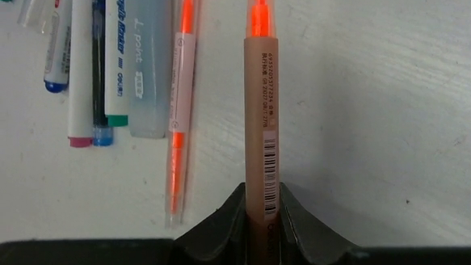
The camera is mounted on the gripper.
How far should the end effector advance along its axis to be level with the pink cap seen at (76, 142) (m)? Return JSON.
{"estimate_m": 0.033}
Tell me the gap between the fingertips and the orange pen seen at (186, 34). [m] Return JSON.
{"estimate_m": 0.078}
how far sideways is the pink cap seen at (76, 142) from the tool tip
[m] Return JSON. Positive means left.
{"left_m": 0.108}
